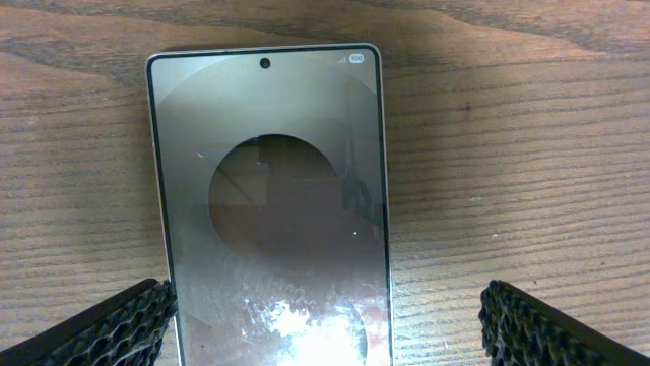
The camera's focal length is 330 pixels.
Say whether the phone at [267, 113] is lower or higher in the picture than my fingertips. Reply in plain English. In the picture, the phone at [267, 113] appears higher than the fingertips.
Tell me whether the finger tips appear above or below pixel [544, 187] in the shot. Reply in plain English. The finger tips appear below pixel [544, 187] in the shot.
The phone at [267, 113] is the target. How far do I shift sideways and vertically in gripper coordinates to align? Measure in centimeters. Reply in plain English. The sideways and vertical offset from the gripper's axis to the phone at [267, 113] is 2 cm to the left and 4 cm up.
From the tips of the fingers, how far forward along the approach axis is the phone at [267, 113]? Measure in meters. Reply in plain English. The approach-axis offset between the TCP and the phone at [267, 113] is 0.04 m.
